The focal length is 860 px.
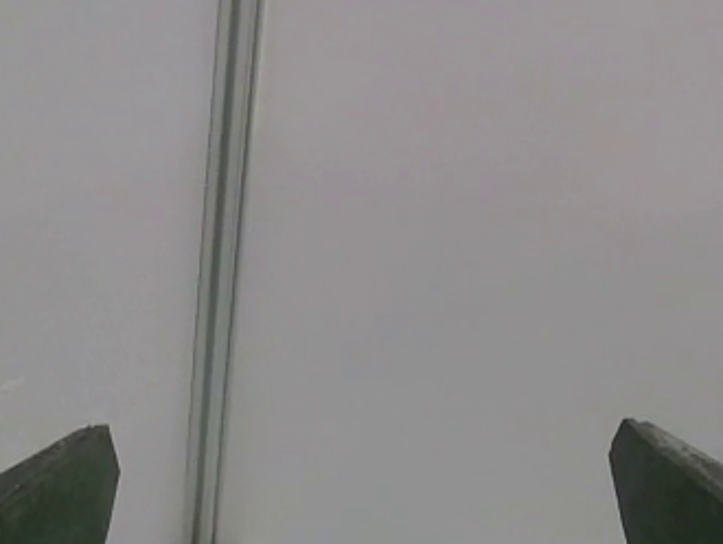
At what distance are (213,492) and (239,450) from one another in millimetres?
53

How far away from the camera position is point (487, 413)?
824 mm

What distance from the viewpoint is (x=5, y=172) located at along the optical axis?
0.48 metres

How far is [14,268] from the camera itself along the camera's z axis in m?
0.51

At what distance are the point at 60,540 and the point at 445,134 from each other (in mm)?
681

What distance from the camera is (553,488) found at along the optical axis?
83.0cm

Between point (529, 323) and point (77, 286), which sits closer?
point (77, 286)

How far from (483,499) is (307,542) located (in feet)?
0.64

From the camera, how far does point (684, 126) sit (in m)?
0.73

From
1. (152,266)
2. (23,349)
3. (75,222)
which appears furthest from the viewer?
(152,266)

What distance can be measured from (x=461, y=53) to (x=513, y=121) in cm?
7.4

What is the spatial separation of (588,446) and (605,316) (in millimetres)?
131

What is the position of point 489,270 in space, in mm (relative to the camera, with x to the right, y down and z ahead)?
(119, 0, 790)

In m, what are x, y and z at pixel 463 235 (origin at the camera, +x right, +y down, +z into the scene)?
(0.094, -0.033, 0.786)

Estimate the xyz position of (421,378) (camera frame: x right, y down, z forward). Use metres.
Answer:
(0.059, 0.104, 0.828)

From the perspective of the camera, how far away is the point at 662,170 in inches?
29.05

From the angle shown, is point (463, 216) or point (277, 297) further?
point (277, 297)

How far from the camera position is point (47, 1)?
19.45 inches

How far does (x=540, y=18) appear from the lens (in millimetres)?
728

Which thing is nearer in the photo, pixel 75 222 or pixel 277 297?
pixel 75 222

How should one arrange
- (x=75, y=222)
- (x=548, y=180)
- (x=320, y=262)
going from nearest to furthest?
(x=75, y=222) → (x=548, y=180) → (x=320, y=262)

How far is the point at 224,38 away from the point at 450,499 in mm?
490

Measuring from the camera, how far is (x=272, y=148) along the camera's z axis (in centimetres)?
80.1
